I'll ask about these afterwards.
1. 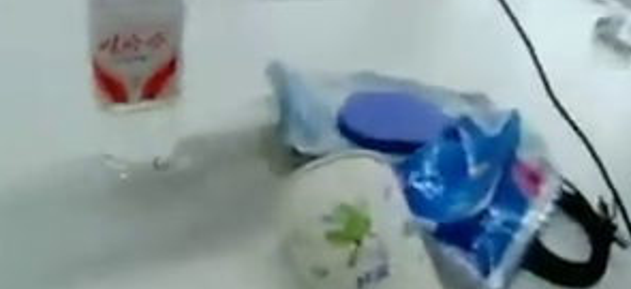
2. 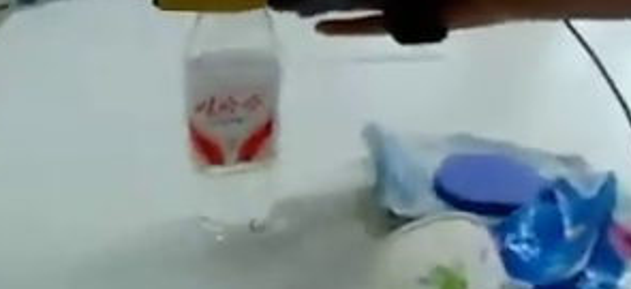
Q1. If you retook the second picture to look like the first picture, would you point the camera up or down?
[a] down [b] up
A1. [a] down

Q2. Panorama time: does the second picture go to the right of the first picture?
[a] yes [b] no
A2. [b] no

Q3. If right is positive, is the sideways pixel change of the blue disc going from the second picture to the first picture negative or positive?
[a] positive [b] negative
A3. [b] negative

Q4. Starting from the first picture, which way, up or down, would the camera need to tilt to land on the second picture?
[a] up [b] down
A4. [a] up

